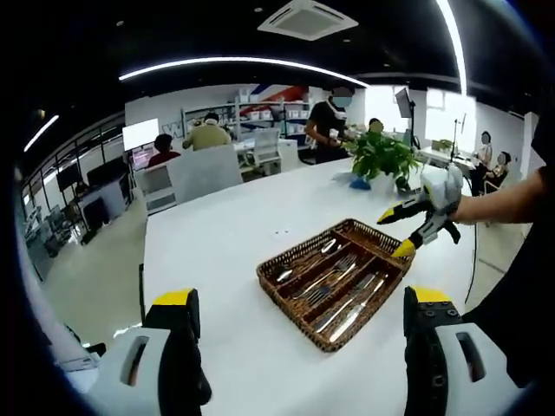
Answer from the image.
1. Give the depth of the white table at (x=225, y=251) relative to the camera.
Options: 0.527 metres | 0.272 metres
0.527 metres
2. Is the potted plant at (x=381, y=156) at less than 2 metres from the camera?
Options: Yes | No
Yes
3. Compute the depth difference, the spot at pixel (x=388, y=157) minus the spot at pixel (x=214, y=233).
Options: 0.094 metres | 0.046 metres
0.094 metres
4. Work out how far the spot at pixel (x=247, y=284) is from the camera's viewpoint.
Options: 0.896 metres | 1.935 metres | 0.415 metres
0.415 metres
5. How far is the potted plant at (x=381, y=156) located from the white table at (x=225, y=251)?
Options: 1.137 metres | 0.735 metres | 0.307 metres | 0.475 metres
0.735 metres
